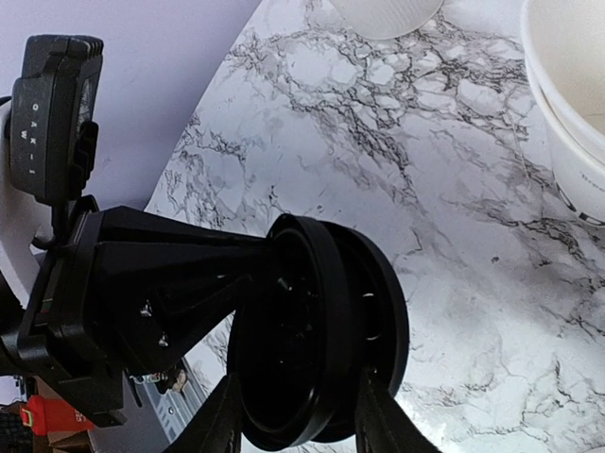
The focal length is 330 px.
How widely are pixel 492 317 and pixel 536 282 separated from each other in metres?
0.03

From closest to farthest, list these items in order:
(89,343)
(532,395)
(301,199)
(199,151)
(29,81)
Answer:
1. (29,81)
2. (89,343)
3. (532,395)
4. (301,199)
5. (199,151)

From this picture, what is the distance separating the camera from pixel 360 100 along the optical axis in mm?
266

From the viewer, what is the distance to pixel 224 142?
0.39m

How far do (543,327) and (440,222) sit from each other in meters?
0.10

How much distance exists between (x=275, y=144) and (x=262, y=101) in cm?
7.1

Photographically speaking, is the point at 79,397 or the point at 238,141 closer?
the point at 79,397

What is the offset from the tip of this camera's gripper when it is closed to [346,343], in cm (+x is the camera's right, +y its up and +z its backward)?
(1.5, 1.5, -0.1)

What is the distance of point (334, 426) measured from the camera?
102 mm

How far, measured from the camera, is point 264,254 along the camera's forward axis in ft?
0.45

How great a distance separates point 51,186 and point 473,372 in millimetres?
227

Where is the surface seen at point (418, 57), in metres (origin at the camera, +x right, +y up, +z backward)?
(0.103, 0.139, -0.235)

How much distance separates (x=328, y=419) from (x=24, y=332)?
0.10 meters

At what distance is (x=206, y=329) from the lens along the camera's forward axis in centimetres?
14.1

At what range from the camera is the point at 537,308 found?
149 mm

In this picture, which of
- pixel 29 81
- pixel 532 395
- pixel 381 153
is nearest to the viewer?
pixel 29 81

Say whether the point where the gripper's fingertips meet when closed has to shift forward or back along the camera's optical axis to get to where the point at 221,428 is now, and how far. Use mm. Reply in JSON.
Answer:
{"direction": "back", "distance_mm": 26}

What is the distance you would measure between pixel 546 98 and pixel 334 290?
0.09m

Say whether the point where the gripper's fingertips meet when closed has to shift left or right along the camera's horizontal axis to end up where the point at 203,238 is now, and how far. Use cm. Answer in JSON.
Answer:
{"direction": "left", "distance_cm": 4.0}

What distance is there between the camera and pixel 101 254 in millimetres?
107

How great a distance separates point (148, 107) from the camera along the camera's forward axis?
18.34 inches

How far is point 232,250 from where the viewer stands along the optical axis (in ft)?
0.44

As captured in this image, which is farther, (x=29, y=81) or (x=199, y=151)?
(x=199, y=151)

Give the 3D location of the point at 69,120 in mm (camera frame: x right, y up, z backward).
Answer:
(-65, 30, -75)

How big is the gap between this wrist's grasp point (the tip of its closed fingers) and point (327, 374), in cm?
1.1

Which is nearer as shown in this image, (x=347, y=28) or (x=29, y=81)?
(x=29, y=81)

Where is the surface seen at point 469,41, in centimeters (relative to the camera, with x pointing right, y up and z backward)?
(13.9, 14.6, -20.6)
